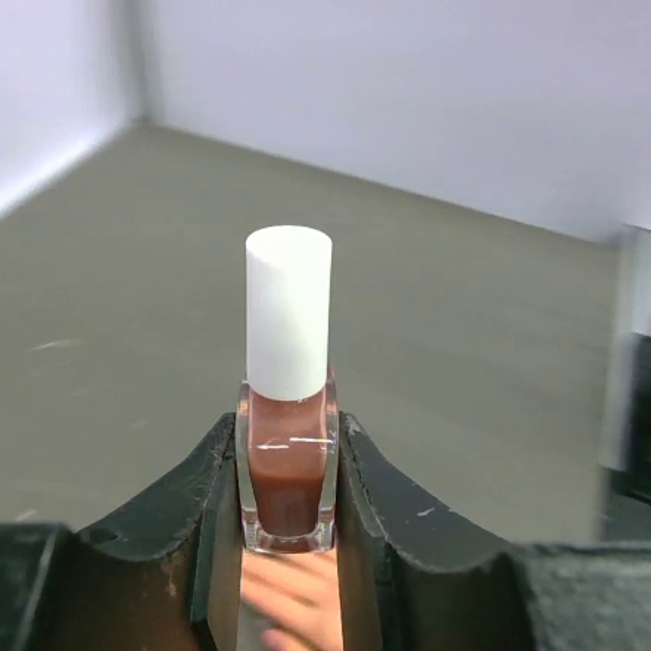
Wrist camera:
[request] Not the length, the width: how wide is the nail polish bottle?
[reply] 1.9 centimeters
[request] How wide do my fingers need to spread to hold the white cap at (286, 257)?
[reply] 1.5 centimeters
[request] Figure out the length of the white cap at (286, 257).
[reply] 3.3 centimeters
